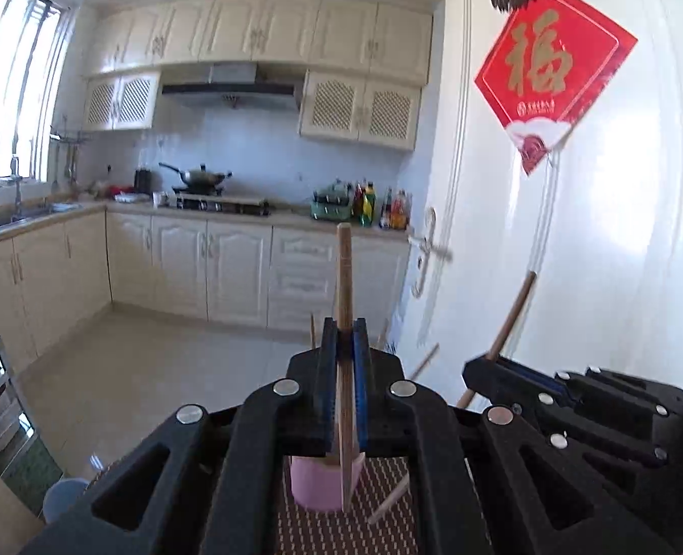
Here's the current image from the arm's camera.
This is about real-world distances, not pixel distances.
**Distance between pixel <323, 197> and pixel <367, 297> please
Tell me briefly.**
Straight line: 0.64m.

**Is pixel <99, 105> or pixel <511, 47> the nearer one? Tell me briefly.**
Pretty sure it's pixel <511, 47>.

**how far is it pixel <235, 5> to pixel <274, 182>
Tell me briefly.**
1.28m or so.

**What is the depth value of pixel <235, 5>? Tell me briefly.**
Approximately 1.32m.

**If you measured from the camera, would pixel <190, 180> or pixel <274, 182> be closer? Tell me briefly.**
Going with pixel <190, 180>.

**how far away is pixel <323, 197> from the camera in this shot
Tell me briefly.**
About 1.78m from the camera.

